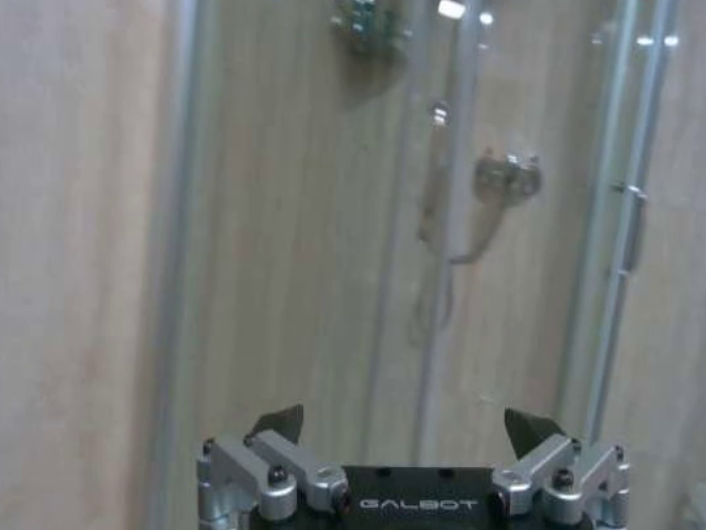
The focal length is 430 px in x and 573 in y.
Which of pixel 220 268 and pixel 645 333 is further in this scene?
pixel 645 333

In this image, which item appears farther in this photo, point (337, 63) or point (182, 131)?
point (337, 63)

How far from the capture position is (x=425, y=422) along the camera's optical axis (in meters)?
1.47

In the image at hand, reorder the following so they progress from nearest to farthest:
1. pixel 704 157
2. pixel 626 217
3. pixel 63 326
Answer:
pixel 63 326
pixel 626 217
pixel 704 157

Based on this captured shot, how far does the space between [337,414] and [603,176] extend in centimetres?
104.9

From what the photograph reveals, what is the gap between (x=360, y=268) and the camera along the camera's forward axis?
1514 mm

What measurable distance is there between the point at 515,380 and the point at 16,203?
1.31 m

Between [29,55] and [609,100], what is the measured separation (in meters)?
1.39

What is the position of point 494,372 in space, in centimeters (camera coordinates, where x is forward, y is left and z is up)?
(139.9, -48.1, -27.0)

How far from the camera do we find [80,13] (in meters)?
0.57

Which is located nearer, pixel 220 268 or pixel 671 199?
pixel 220 268

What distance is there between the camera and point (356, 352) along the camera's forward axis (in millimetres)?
1528

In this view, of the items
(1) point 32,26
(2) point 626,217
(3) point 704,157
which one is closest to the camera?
(1) point 32,26

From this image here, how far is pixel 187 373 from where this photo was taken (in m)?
0.79

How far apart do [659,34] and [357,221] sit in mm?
938

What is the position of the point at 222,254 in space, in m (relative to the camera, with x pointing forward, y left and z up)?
(0.702, 0.206, 0.012)

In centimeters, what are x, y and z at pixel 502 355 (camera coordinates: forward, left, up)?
(139.1, -50.5, -22.6)

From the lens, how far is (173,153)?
0.73m

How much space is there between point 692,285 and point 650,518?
574 mm

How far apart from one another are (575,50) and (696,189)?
19.24 inches

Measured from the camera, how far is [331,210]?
5.045ft

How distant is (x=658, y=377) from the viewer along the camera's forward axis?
4.165 ft

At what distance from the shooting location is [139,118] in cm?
66.2
